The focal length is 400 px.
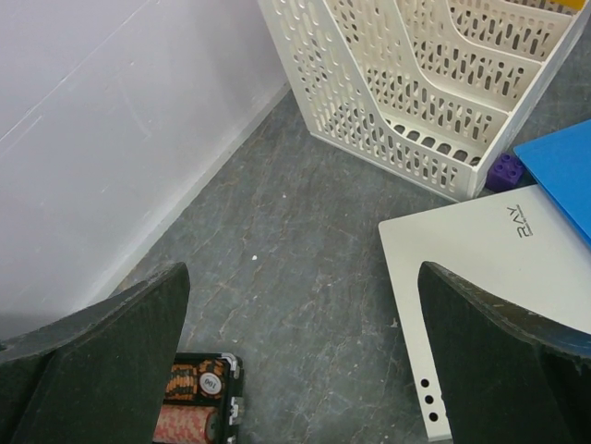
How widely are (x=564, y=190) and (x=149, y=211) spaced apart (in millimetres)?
544

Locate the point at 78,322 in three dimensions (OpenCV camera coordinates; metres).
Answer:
(-0.049, 0.023, 0.092)

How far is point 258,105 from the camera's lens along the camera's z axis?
65.8 cm

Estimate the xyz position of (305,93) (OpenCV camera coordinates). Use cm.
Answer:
(1.3, -16.6, 51.8)

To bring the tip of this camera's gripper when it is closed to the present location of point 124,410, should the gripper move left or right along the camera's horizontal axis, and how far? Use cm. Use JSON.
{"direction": "left", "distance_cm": 4.4}

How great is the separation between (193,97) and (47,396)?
0.553m

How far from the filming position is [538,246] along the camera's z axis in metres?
0.409

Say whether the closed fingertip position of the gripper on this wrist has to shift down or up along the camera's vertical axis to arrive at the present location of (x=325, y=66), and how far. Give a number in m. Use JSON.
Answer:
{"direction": "up", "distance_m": 0.192}

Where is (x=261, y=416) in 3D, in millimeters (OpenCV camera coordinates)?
(-38, 223, 455)

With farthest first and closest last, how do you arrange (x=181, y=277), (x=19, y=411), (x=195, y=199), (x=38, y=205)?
(x=195, y=199)
(x=38, y=205)
(x=181, y=277)
(x=19, y=411)

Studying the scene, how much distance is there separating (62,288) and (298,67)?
0.437 meters

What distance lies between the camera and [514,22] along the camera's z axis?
51.1 centimetres

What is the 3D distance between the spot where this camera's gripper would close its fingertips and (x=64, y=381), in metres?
0.089

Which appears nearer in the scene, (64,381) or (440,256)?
(64,381)

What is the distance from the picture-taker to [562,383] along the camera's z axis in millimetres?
65

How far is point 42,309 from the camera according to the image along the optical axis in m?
0.554

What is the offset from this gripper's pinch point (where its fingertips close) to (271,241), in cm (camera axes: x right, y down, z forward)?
(-3.5, 0.8, 40.0)

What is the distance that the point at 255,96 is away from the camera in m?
0.654

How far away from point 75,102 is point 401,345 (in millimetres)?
459

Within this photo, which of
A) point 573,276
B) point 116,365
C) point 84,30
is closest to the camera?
point 116,365

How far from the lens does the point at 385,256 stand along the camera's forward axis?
0.495 m

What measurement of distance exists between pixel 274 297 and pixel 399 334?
0.528ft

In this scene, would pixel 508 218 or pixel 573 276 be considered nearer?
pixel 573 276

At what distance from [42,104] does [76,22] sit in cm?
9.2

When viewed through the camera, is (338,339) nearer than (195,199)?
Yes

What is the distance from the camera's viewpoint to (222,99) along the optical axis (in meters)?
0.610

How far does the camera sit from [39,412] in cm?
6.7
